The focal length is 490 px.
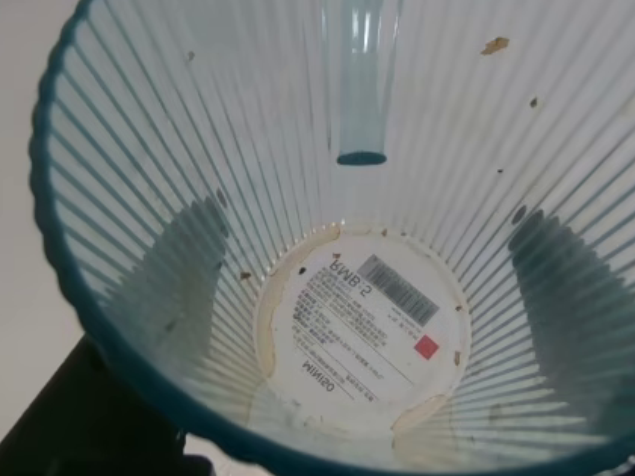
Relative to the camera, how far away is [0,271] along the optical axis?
1.195 ft

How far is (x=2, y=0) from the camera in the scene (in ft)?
1.136

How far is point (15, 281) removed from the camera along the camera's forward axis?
0.363m

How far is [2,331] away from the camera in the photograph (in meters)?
0.368
